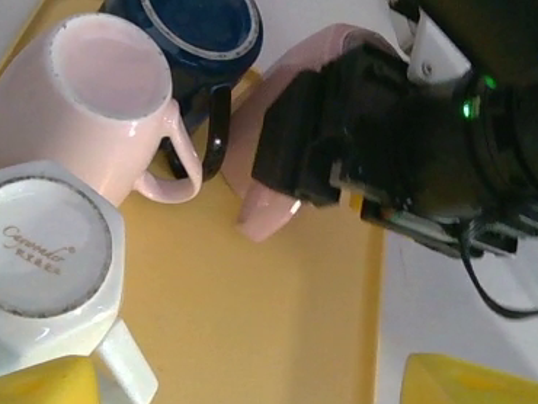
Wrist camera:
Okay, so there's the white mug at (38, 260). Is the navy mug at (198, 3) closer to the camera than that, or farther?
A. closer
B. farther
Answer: B. farther
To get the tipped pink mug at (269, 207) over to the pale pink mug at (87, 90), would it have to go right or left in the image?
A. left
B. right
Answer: A. left
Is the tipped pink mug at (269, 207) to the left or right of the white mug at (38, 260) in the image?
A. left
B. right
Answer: B. right
